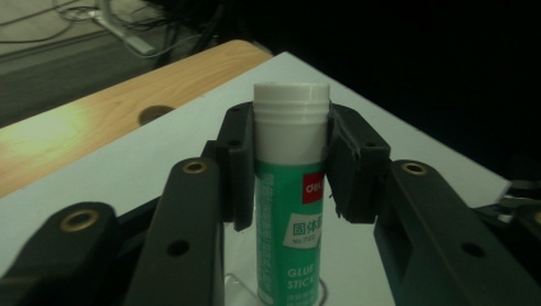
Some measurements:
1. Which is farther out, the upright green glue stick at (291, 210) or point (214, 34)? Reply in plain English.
Of the two, the upright green glue stick at (291, 210) and point (214, 34), the farther is point (214, 34).
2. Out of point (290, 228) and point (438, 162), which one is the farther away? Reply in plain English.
Between point (290, 228) and point (438, 162), the object deeper in the scene is point (438, 162).
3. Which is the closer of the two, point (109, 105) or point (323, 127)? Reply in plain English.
Measured from the camera, the closer of point (109, 105) and point (323, 127) is point (323, 127).
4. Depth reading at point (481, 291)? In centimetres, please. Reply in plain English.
Point (481, 291) is at a depth of 4.5 cm.
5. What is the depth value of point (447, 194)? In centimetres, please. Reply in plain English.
The estimated depth of point (447, 194) from the camera is 6.8 cm.
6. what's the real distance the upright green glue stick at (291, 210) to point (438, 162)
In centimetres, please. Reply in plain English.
The real-world distance between the upright green glue stick at (291, 210) and point (438, 162) is approximately 35.7 cm.
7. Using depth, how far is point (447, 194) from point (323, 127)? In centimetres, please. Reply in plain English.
Measured in 3D, the distance from point (447, 194) to point (323, 127) is 4.3 cm.
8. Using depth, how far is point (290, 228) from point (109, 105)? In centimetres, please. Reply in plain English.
Point (109, 105) lies at a distance from point (290, 228) of about 32.3 cm.
